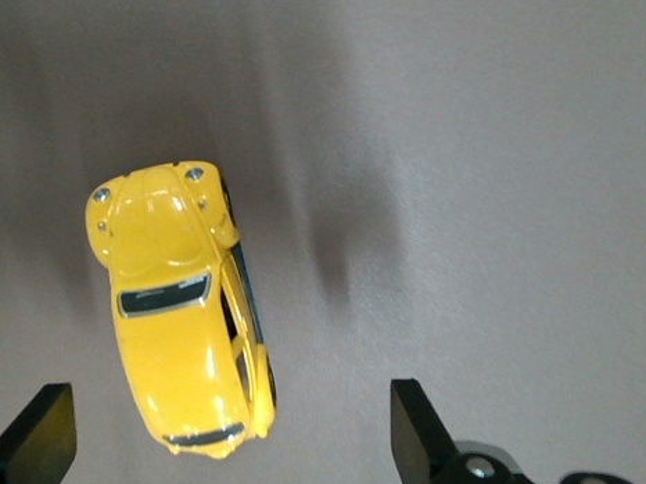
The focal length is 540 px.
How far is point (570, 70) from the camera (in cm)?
17.8
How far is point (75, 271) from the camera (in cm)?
19.2
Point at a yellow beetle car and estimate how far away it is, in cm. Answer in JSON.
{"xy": [162, 235], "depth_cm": 15.6}
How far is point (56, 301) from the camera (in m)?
0.19
